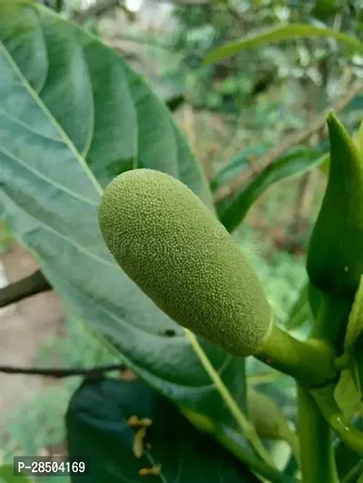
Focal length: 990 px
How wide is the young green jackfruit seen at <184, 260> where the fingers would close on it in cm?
Roughly 2.4 centimeters.
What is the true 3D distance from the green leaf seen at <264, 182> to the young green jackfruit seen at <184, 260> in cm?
Roughly 13.1 centimeters.
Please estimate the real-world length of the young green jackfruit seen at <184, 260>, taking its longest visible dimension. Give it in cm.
Roughly 5.2 centimeters.
